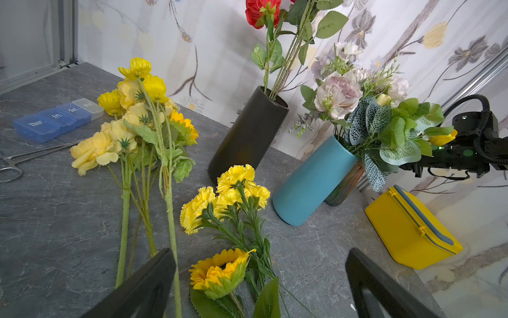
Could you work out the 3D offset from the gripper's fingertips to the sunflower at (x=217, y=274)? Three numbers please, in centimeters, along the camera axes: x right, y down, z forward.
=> (-4.9, 8.2, 11.9)
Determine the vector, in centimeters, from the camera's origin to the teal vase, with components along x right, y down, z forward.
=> (10.5, 5.9, 37.4)
